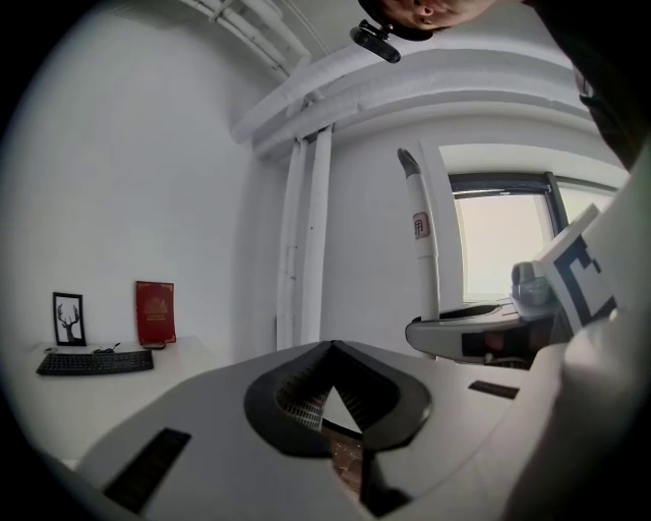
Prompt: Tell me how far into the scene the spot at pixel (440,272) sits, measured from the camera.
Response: 22.8 in

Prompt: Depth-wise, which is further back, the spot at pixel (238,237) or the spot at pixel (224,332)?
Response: the spot at pixel (238,237)

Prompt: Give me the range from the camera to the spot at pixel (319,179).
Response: 28.3 in

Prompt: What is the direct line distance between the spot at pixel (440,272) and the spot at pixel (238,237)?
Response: 42.6 in

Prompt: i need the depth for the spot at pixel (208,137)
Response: 24.2 in

